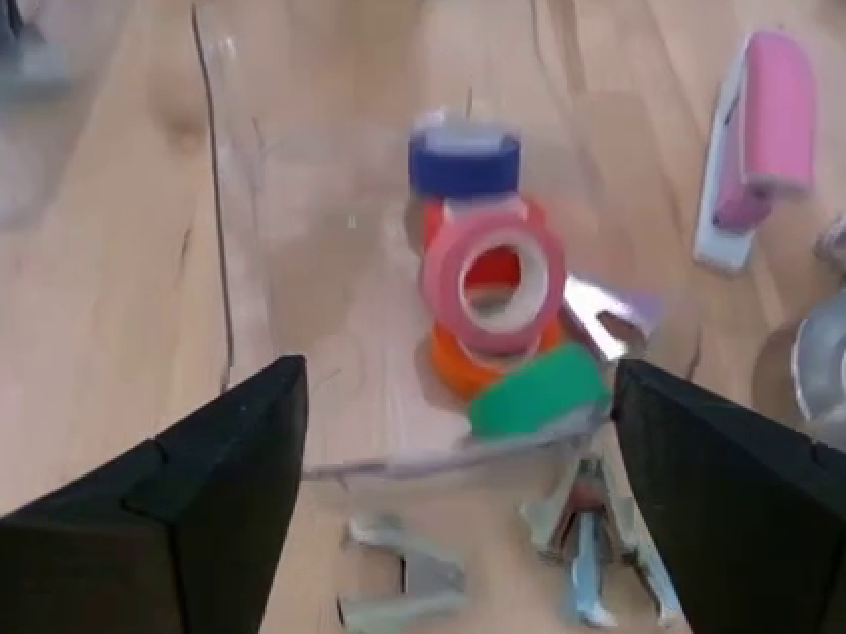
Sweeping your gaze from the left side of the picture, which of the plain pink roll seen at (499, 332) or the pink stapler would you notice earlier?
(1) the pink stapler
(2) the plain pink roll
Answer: (2) the plain pink roll
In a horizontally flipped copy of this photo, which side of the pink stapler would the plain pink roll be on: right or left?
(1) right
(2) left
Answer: (1) right
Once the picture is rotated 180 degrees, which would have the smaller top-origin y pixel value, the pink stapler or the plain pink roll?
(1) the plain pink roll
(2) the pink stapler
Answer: (1) the plain pink roll
